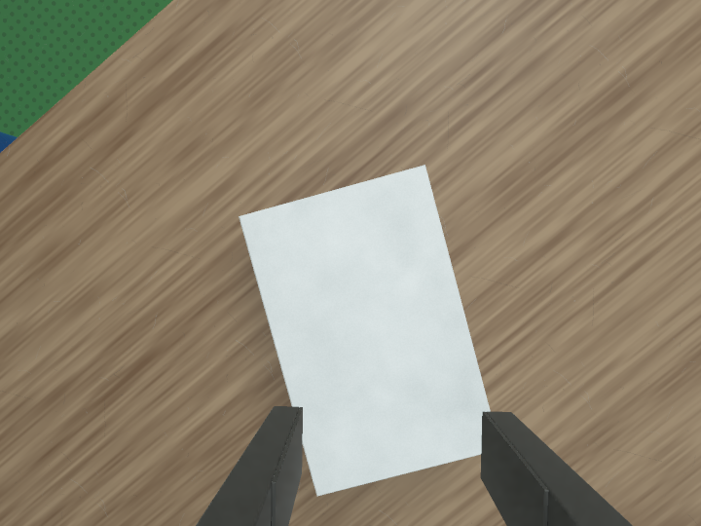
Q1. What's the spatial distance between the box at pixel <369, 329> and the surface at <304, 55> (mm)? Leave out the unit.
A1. 184

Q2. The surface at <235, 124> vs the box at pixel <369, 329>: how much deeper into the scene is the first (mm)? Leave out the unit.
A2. 41

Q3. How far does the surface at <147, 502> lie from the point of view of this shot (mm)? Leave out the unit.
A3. 267

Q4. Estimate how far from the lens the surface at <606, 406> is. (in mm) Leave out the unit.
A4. 259

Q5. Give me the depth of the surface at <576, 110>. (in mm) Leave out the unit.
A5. 252

